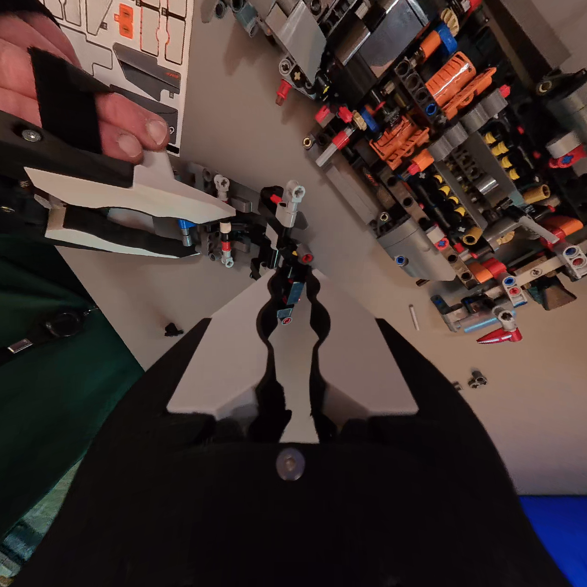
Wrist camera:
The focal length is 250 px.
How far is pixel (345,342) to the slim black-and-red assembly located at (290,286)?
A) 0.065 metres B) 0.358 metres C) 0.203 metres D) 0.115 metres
A) 0.065 metres
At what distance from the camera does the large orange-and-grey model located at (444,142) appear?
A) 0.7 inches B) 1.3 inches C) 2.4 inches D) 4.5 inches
D) 4.5 inches
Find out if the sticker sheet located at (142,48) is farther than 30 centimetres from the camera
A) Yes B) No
B) No
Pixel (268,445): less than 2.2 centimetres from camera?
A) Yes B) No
B) No
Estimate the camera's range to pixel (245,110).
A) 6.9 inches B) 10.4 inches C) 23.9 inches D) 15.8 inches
A) 6.9 inches
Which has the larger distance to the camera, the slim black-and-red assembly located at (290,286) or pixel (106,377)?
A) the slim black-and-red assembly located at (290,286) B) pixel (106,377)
B) pixel (106,377)
